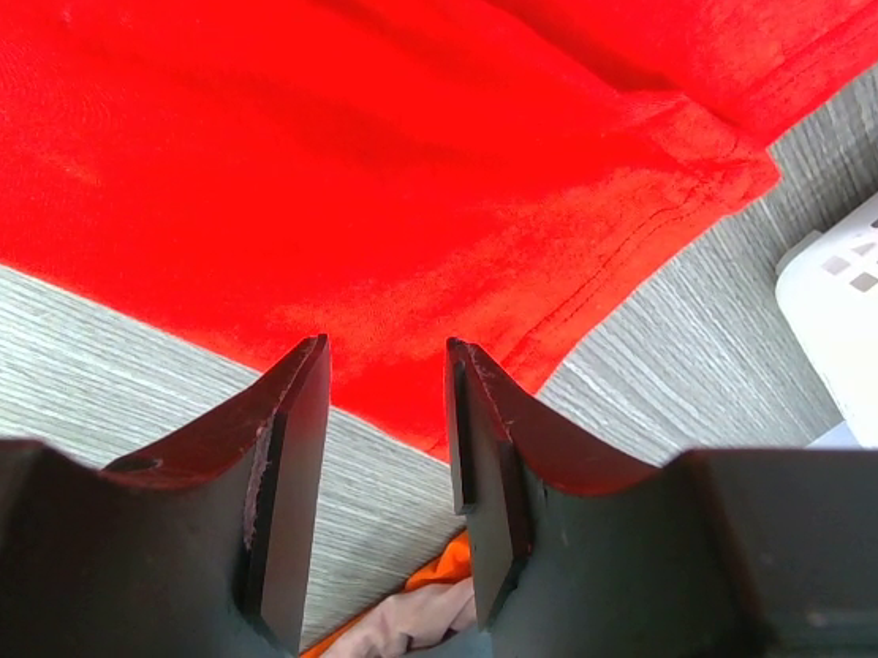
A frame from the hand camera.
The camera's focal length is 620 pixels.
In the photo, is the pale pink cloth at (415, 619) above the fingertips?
No.
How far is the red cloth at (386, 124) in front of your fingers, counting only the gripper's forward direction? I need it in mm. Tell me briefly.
48 millimetres more.
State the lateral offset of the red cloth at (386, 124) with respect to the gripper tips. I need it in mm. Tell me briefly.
About 1 millimetre to the left, I think.
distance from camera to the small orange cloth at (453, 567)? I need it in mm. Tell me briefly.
285 millimetres or so.
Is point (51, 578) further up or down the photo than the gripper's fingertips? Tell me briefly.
Point (51, 578) is further down in the photo.
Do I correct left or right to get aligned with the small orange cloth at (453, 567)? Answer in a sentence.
It's right for the small orange cloth at (453, 567).
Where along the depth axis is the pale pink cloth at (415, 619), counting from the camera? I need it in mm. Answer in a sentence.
It's 284 millimetres away.
